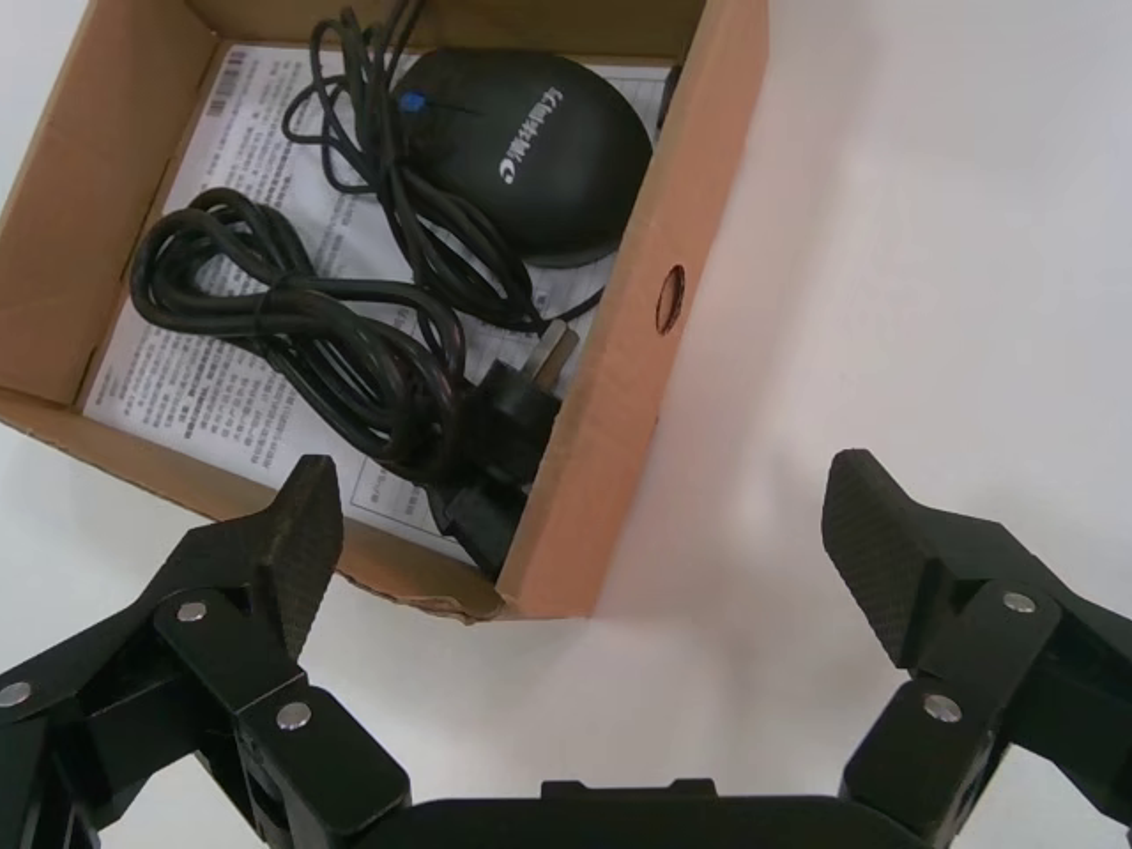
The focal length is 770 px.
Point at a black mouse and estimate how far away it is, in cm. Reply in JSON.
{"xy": [527, 140], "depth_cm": 21.8}
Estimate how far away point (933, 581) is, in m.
0.11
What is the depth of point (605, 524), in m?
0.21
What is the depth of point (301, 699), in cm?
8.3
